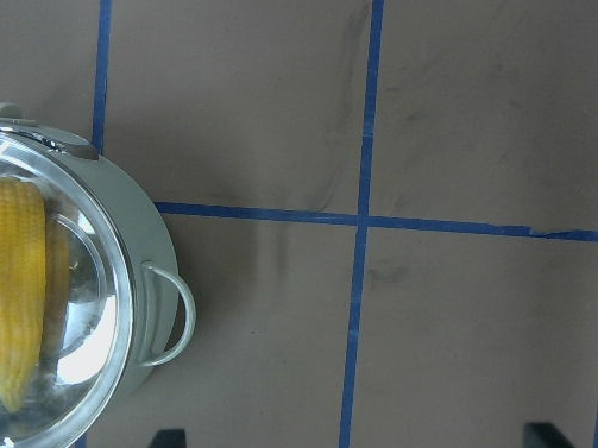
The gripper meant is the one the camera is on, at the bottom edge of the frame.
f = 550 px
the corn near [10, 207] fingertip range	33.9 cm
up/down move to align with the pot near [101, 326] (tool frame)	down by 3.0 cm
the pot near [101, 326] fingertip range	28.8 cm
